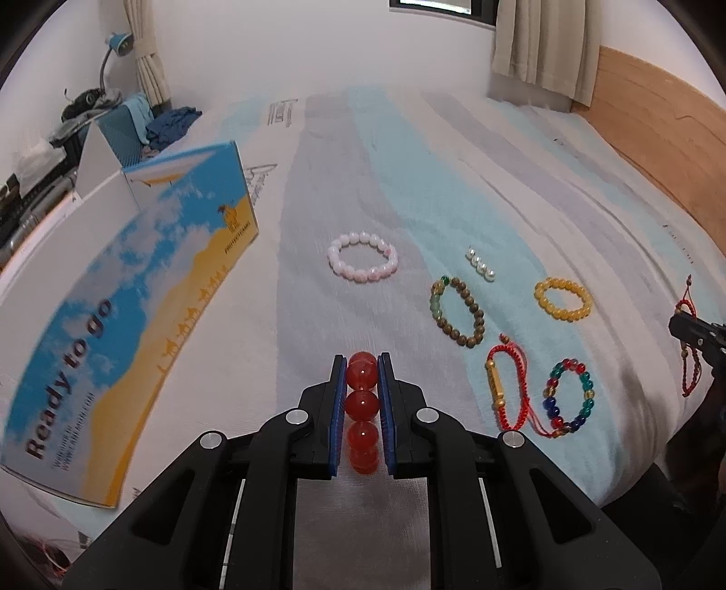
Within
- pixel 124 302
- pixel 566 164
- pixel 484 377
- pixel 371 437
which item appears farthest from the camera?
pixel 566 164

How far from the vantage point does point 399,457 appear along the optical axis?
2.50 inches

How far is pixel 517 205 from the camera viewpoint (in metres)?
0.368

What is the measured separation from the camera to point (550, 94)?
909 mm

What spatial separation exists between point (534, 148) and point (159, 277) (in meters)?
0.914

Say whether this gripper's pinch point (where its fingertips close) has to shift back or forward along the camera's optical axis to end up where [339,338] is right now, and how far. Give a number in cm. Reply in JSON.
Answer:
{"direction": "forward", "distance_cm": 8.8}

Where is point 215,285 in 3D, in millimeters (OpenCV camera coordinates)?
(-143, -12, 249)

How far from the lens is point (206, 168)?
0.648ft

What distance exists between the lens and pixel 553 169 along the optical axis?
51.8cm

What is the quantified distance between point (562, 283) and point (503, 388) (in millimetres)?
159

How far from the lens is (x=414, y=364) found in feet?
0.672

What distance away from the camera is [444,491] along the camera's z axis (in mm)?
48

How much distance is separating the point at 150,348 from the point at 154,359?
0.037ft

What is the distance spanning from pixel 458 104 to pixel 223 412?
45.64 inches

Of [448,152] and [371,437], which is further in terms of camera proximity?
[448,152]

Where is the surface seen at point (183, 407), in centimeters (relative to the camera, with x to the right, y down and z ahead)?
(-13.8, 8.5, 17.2)

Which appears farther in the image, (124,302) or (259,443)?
(124,302)

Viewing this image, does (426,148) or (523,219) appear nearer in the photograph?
(523,219)

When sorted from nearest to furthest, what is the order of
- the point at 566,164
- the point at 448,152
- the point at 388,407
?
the point at 388,407, the point at 448,152, the point at 566,164

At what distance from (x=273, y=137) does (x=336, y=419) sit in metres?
0.757

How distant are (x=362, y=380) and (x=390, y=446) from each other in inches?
1.81

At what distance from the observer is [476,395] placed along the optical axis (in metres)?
0.186

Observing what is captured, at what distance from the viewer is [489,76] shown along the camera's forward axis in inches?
34.70

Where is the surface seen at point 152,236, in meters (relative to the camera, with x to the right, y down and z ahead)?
(-0.153, -0.045, 0.158)

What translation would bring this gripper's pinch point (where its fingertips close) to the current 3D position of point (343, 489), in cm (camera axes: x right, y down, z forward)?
(-1.1, 8.4, 1.3)

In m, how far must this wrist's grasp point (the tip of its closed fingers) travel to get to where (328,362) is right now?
0.079

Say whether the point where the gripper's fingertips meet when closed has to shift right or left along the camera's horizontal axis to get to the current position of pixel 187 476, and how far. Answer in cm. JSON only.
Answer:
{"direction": "left", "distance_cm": 4.3}
